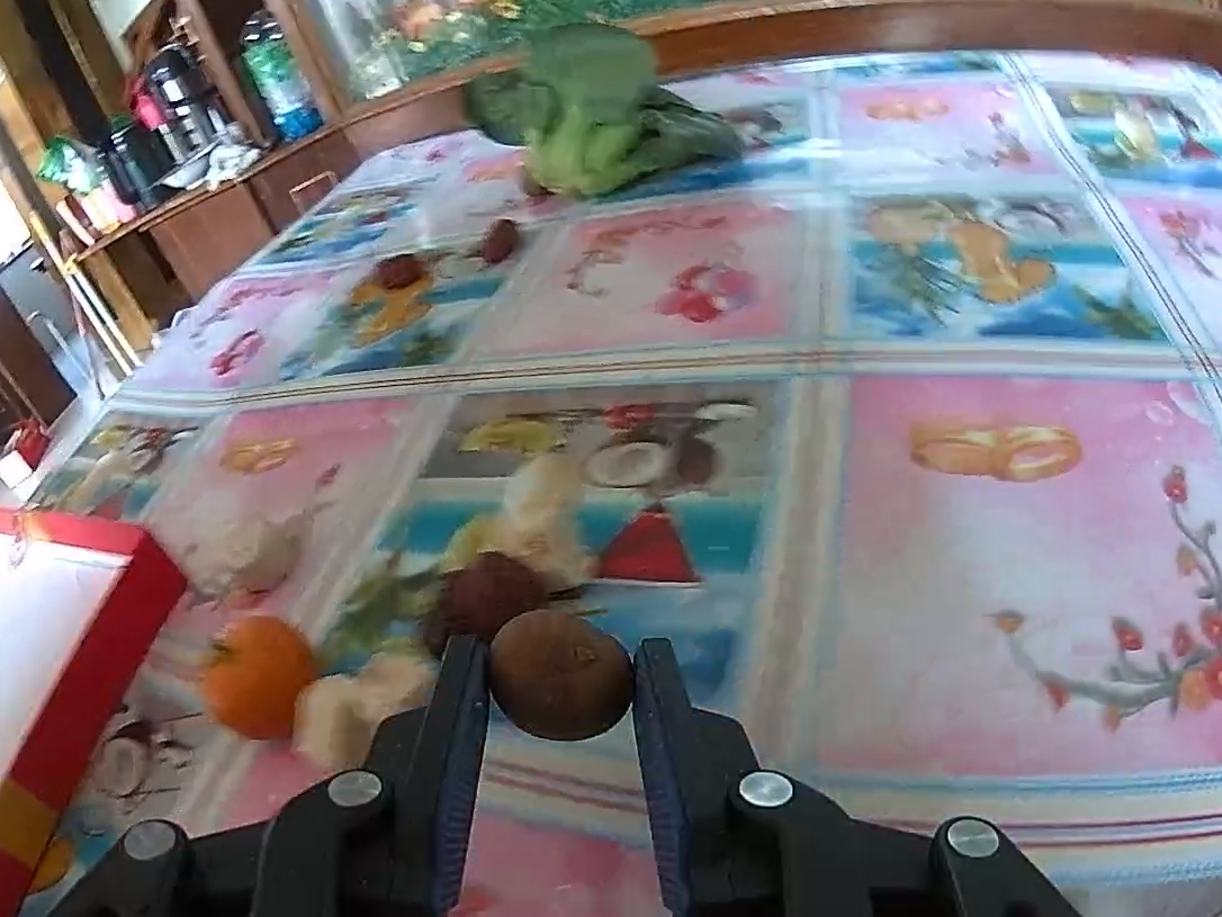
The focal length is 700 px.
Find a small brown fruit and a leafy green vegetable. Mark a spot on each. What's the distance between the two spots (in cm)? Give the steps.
Small brown fruit: at (557, 673), depth ≈ 11.3 cm
Leafy green vegetable: at (589, 109), depth ≈ 34.0 cm
Gap in the image plane ≈ 23.4 cm
Depth gap = 34.0 - 11.3 = 22.7 cm
Distance = √(gap in the image plane² + depth gap²) = √(23.4² + 22.7²) = 32.6 cm
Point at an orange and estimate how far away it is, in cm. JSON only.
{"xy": [258, 668], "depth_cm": 16.3}
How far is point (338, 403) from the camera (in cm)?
29.9
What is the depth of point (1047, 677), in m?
0.12
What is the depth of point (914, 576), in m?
0.15
